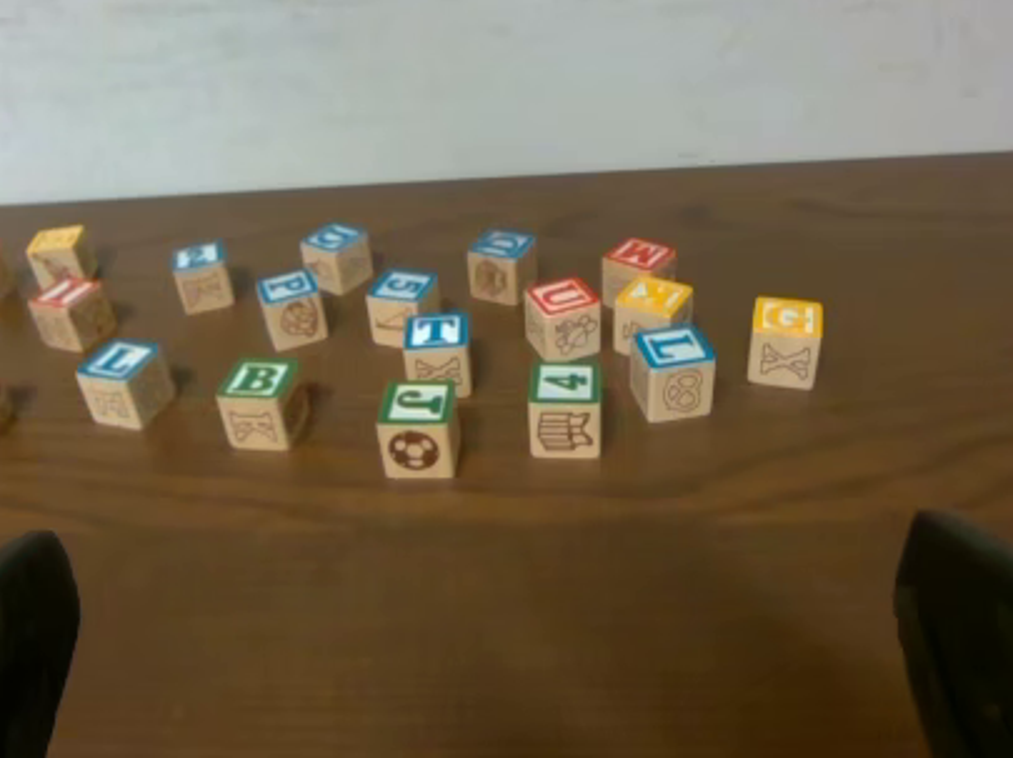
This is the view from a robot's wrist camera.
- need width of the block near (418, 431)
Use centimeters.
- 3.3 centimeters
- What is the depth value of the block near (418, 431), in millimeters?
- 335 millimeters
